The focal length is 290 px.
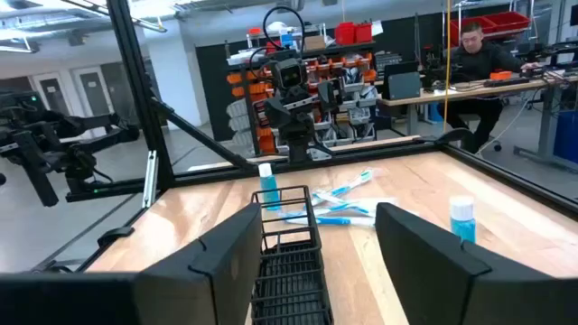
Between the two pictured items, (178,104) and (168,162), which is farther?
(178,104)

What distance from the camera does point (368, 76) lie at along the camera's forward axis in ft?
7.278

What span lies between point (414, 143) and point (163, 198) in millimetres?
655

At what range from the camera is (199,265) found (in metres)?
0.060

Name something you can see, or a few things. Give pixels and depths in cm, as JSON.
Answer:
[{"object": "table", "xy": [415, 195], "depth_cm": 52.5}]

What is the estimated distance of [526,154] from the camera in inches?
105.42

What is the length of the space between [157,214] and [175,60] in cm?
479.4

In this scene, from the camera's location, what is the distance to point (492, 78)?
7.903ft

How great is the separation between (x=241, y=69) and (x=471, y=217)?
2.386 meters

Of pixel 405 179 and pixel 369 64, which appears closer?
pixel 405 179

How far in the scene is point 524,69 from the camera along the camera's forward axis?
2.393 metres

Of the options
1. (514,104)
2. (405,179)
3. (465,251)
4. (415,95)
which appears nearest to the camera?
(465,251)

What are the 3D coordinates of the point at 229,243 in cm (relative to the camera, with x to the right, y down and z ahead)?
(-1.5, 2.0, 7.1)

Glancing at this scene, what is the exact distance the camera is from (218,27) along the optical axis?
4598mm

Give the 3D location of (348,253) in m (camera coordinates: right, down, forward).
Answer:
(0.077, 0.122, 0.395)

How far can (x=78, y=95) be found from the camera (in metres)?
4.558

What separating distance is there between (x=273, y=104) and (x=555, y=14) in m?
5.502

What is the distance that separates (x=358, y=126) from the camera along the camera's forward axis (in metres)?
2.382
